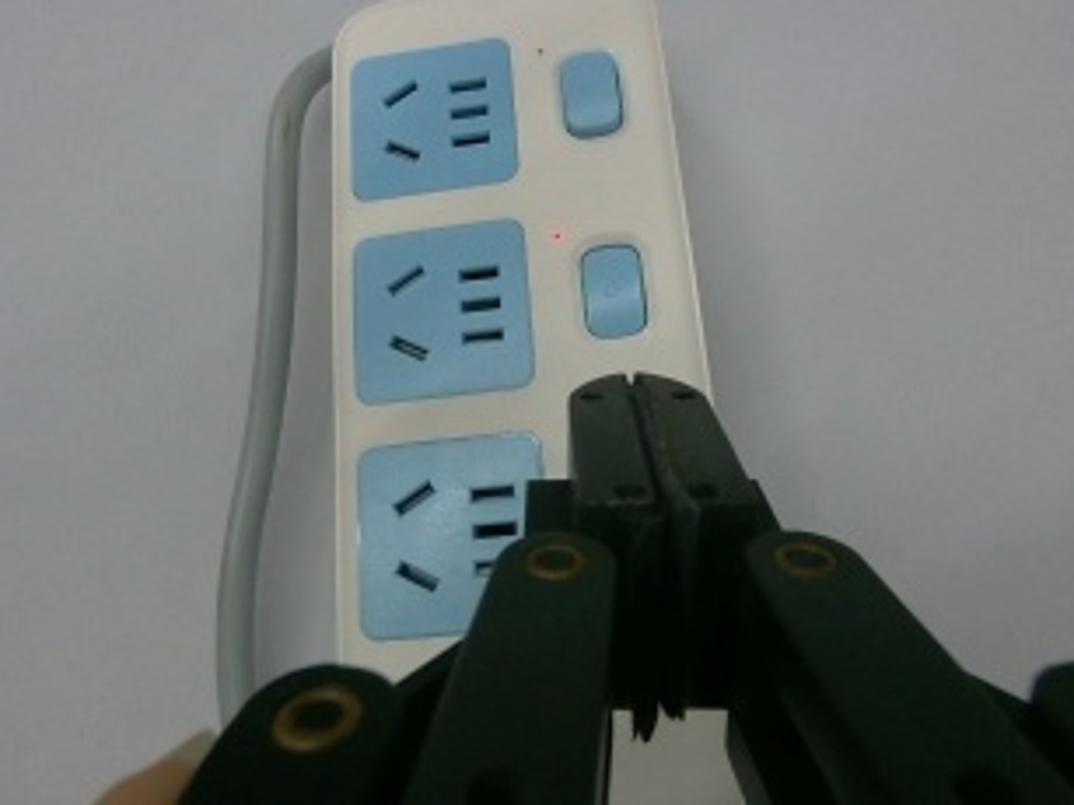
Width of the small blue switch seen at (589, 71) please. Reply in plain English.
About 1.1 cm.
